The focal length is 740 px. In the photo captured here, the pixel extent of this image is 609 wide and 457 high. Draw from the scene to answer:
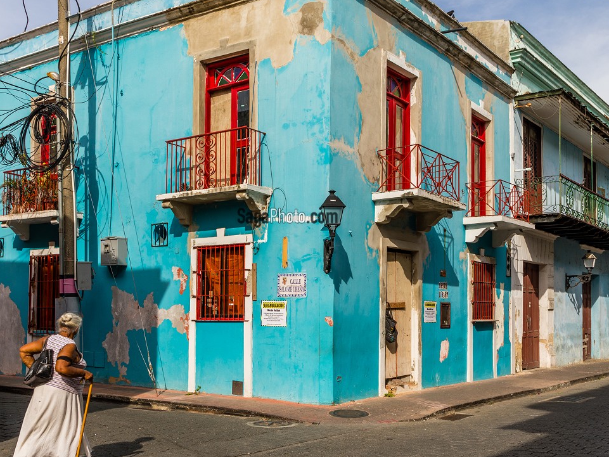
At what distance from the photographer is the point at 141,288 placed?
12.9 m

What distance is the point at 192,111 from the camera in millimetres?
12422

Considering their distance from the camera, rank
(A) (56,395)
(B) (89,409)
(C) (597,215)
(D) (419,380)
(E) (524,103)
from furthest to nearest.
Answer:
1. (C) (597,215)
2. (E) (524,103)
3. (D) (419,380)
4. (B) (89,409)
5. (A) (56,395)

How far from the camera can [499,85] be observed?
16.3 metres

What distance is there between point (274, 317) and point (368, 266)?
1.70 meters

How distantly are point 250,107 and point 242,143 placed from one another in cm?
61

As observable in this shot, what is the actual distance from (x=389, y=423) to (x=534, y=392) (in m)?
4.82

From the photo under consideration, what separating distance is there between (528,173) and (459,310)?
474 centimetres

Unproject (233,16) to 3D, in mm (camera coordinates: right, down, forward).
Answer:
(-1176, -3504, 12097)

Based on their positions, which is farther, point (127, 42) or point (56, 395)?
point (127, 42)

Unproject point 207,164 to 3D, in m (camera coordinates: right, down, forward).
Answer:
(-1.59, -1.05, 12.01)

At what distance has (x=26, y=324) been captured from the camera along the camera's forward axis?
14573 mm

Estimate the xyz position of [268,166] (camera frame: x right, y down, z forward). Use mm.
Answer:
(-569, -977, 11539)

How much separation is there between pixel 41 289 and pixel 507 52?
11.5 m

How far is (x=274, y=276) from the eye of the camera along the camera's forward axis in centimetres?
1124

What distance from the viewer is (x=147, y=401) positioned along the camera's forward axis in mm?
11119

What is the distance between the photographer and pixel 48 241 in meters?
14.4

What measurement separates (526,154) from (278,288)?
907 cm

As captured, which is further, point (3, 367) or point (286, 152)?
point (3, 367)

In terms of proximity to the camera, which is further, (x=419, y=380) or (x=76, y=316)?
(x=419, y=380)

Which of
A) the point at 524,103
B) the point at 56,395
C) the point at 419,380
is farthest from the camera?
the point at 524,103

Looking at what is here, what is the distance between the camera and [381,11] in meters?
12.3

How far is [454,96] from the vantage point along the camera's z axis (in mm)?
14569
